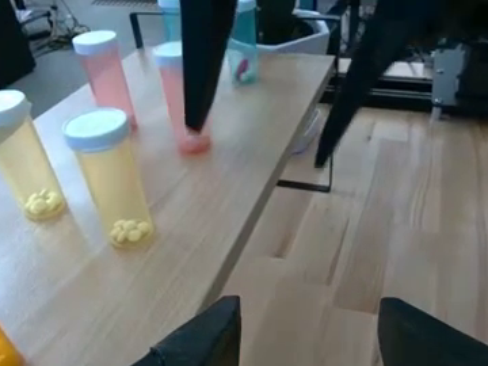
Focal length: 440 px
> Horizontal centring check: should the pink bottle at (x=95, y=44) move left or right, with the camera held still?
right
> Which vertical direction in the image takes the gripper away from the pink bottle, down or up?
down
